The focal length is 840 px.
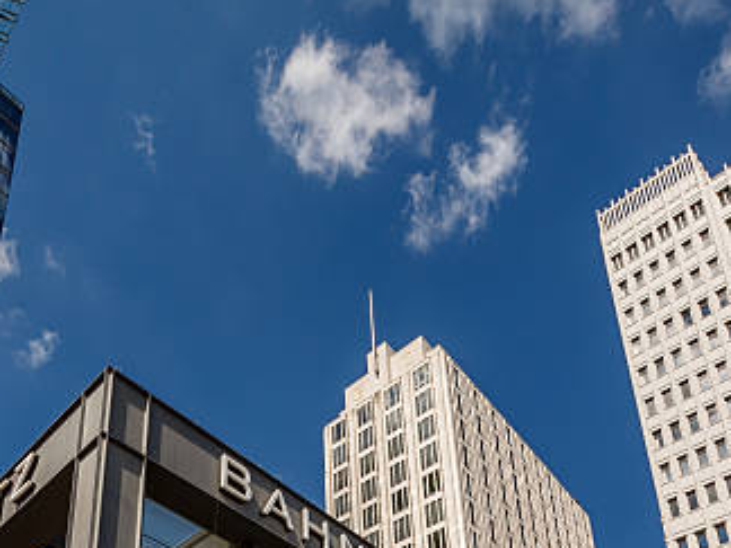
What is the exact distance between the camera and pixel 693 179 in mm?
77817

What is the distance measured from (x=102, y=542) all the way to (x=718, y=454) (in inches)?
2398

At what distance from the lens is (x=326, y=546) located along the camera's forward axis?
57.1 feet

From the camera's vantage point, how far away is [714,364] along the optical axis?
222 ft

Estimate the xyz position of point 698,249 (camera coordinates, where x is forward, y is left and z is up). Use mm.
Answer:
(73889, -27992, 1868)

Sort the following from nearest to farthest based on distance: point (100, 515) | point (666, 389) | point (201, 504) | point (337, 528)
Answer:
point (100, 515), point (201, 504), point (337, 528), point (666, 389)

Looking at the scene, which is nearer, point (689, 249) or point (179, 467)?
point (179, 467)

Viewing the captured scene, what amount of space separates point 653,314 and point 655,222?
9109mm

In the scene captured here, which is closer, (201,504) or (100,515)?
(100,515)

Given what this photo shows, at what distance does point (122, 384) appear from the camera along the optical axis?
46.0 feet

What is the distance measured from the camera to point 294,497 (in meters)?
17.0

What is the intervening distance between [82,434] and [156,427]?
4.25ft

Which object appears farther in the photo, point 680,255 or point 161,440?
point 680,255

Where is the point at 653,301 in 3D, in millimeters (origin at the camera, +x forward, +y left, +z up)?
(75317, -24897, -2567)

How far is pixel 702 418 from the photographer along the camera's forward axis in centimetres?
6651

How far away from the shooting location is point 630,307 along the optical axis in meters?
77.0

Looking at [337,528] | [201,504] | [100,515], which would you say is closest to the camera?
[100,515]

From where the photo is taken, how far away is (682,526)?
63.8 meters

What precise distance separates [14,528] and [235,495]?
4159 mm

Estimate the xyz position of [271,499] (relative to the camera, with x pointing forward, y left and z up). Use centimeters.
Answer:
(1615, 186, -446)

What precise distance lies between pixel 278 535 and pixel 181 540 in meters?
2.04

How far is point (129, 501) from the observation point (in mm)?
13210

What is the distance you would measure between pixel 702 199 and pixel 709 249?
5.02 metres
